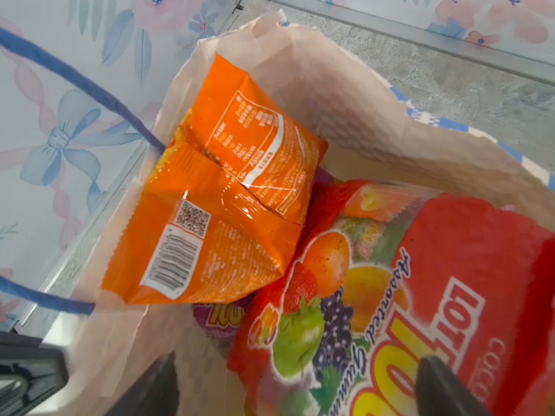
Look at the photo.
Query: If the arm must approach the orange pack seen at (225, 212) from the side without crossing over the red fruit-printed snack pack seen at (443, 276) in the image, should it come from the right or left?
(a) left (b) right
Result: a
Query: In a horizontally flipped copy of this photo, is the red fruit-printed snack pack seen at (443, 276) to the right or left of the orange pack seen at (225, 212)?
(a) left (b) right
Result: a
